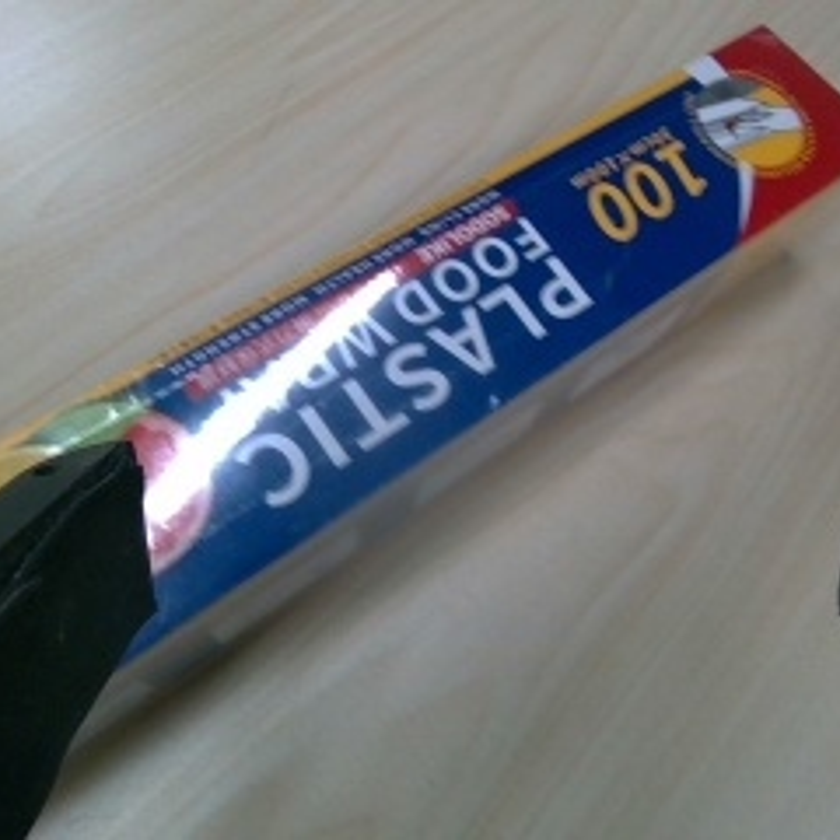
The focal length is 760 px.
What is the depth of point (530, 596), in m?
0.194
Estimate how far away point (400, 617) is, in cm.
18.8
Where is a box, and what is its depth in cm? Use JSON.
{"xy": [309, 421], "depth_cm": 14.9}
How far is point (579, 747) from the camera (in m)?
0.181
